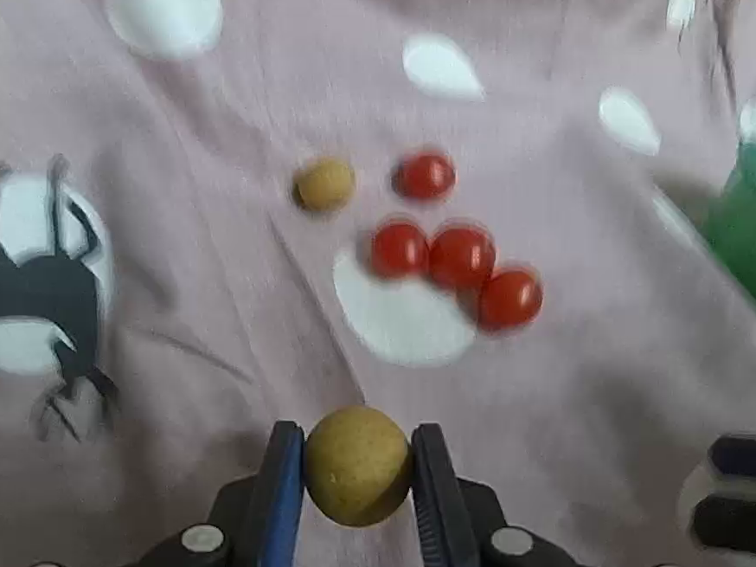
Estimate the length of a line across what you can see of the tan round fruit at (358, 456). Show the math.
Actual size ≈ 2.7 cm
Edge pixels: (358, 405), (358, 528)
Size in pixels = 528 - 405 = 123 px
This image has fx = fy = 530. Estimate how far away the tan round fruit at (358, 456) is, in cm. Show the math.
Distance = focal length · actual size / size in pixels = 530 · 2.7 / 123 = 11.6 cm
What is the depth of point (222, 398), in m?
0.157
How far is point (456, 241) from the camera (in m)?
0.229
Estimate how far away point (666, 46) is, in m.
0.434
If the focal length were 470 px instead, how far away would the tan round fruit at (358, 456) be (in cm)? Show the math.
Distance = focal length · actual size / size in pixels = 470 · 2.7 / 123 = 10.3 cm
